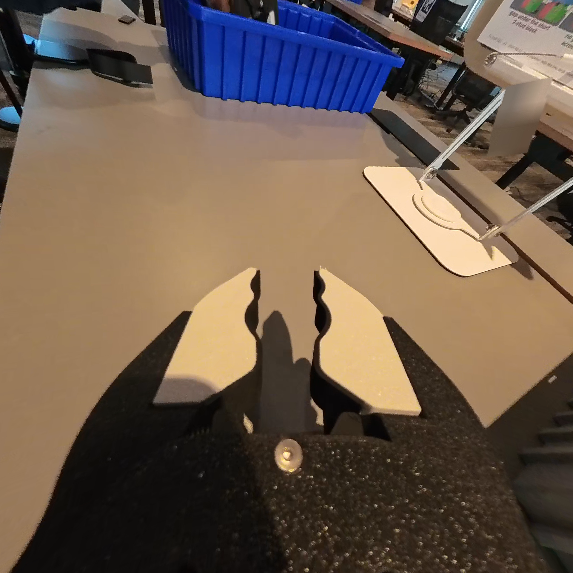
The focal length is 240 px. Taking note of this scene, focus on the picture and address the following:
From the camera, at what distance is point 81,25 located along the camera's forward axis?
1.412 ft

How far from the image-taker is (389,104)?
648mm

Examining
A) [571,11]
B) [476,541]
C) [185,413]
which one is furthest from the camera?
[571,11]

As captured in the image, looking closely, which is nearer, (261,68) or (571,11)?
(571,11)

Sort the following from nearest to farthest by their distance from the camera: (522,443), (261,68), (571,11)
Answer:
(522,443) < (571,11) < (261,68)

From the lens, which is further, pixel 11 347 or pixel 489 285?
pixel 489 285

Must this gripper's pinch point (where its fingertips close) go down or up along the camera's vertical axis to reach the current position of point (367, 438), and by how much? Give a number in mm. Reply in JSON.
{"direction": "down", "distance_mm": 42}

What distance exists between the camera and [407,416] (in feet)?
0.204

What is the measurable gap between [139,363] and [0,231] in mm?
210

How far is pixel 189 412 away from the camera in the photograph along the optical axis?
6.1cm

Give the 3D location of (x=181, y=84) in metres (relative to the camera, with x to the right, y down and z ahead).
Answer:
(-0.173, -0.336, 0.398)

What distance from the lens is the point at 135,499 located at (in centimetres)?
4.3

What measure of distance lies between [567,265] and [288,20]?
74.3 cm

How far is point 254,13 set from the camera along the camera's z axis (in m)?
0.373

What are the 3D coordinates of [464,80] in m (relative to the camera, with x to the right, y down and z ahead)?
(2.404, -2.787, 3.247)

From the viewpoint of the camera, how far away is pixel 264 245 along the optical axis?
0.789ft

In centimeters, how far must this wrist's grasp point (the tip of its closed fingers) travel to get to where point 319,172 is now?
26.5

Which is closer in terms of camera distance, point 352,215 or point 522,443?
point 522,443

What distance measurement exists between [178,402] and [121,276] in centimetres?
16.1

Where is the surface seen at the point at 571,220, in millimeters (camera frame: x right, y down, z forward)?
(1857, -432, 1566)

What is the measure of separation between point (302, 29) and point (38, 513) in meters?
0.864

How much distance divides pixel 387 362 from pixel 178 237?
20.5cm

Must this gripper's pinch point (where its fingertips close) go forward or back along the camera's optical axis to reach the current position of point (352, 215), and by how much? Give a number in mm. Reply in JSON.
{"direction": "forward", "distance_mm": 166}

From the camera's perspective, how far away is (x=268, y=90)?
427 millimetres

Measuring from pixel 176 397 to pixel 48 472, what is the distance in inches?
4.71

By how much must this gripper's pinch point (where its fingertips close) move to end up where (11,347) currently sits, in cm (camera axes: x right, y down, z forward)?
(-16.3, 4.4, -0.3)

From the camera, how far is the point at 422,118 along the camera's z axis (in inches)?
137.87
